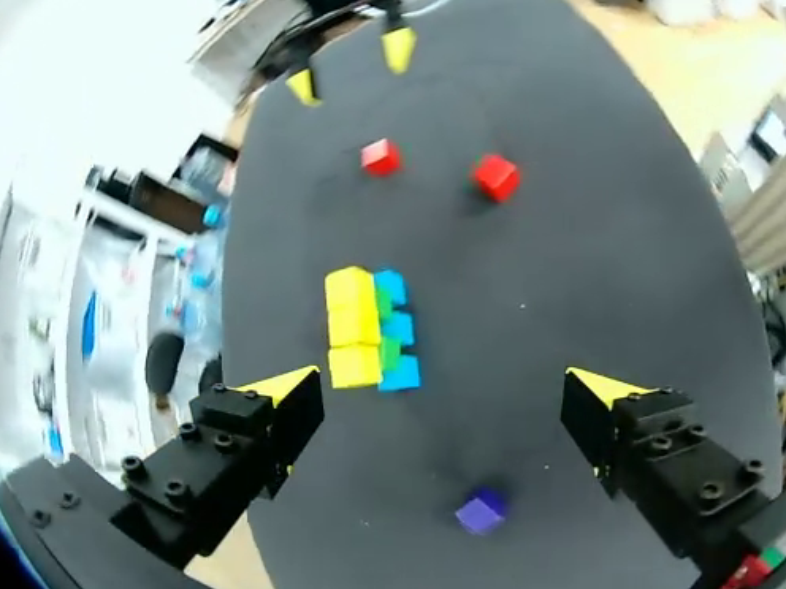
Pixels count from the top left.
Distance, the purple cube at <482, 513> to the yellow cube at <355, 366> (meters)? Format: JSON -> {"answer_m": 0.170}
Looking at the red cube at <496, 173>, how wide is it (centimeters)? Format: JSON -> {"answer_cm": 4.5}
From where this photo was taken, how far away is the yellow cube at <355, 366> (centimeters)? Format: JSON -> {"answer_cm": 24.1}
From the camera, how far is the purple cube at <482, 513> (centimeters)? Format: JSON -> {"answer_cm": 21.7}
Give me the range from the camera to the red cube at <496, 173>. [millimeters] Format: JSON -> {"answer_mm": 314}
